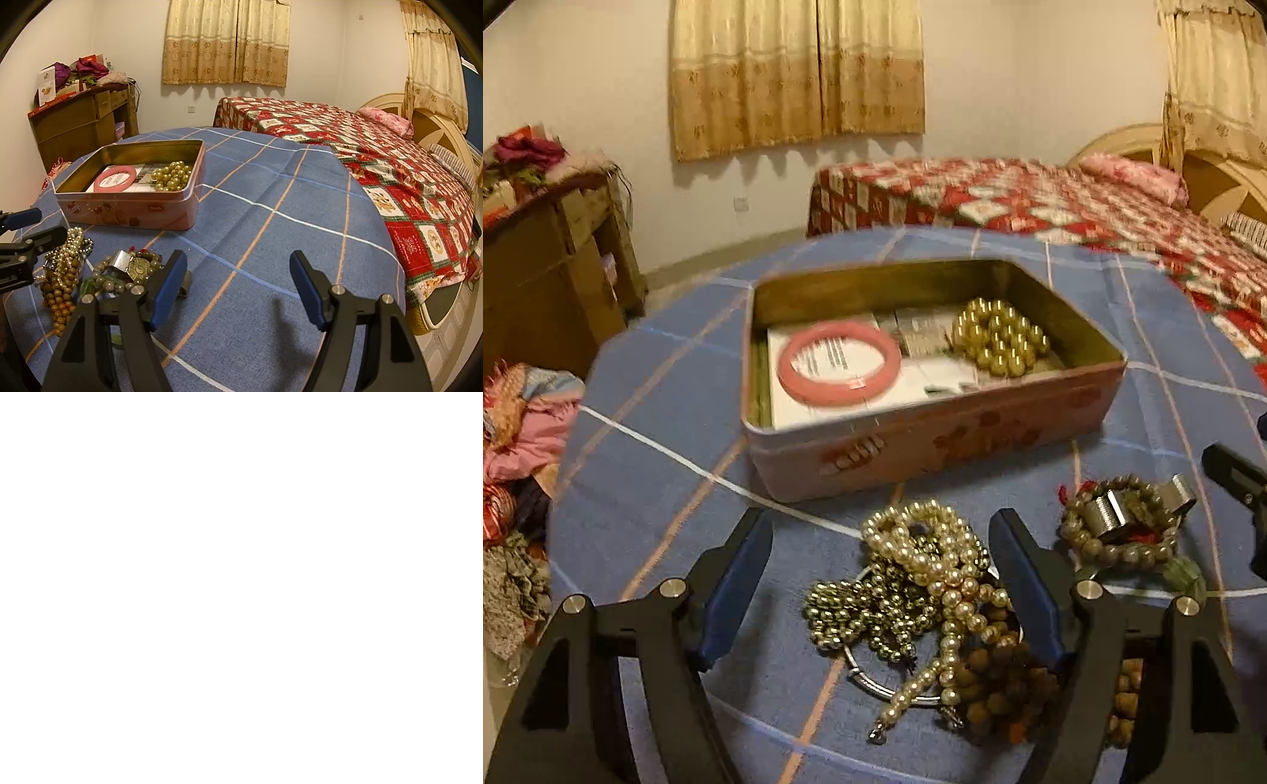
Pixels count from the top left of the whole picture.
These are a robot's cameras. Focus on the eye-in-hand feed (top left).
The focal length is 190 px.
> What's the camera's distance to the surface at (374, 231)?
Roughly 18.4 cm
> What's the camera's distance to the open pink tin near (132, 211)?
Roughly 17.3 cm
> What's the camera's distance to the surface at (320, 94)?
Roughly 218.3 cm
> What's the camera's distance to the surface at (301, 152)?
Roughly 32.8 cm
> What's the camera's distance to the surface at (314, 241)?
Roughly 18.1 cm
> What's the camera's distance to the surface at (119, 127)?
Roughly 131.0 cm
